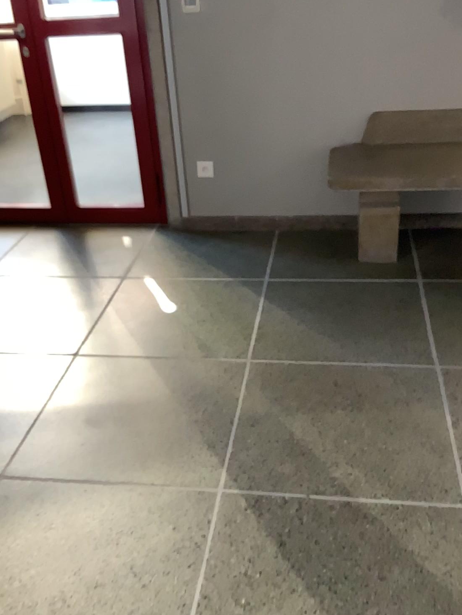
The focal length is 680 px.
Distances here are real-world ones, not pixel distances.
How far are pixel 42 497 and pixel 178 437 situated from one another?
46 centimetres

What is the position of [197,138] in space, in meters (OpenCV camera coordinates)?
(-0.18, -0.89, 3.53)

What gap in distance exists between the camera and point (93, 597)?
5.59 feet

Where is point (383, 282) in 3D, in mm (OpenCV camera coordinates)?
(687, -111, 3066)

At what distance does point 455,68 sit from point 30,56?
6.99 feet

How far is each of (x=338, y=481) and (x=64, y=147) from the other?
2664 mm

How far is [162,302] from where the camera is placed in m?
3.02

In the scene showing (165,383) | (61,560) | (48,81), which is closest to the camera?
(61,560)

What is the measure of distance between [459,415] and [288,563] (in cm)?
82

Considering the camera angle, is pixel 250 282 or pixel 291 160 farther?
pixel 291 160

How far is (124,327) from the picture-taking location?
112 inches

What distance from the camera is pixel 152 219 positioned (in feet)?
12.5

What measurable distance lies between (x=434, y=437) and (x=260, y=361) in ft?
2.31

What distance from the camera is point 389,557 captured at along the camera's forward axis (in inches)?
69.2

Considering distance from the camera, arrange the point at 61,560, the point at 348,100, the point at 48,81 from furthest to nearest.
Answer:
1. the point at 48,81
2. the point at 348,100
3. the point at 61,560

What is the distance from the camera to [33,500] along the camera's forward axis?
201 cm

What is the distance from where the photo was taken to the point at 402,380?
242 centimetres

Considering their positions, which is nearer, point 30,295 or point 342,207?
point 30,295

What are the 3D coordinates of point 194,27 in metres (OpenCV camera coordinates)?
(-0.18, -1.35, 3.27)

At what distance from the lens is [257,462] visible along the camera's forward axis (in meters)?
2.10

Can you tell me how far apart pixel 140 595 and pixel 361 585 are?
1.80ft

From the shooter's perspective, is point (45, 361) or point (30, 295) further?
point (30, 295)

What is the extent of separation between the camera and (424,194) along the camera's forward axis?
3.17 metres
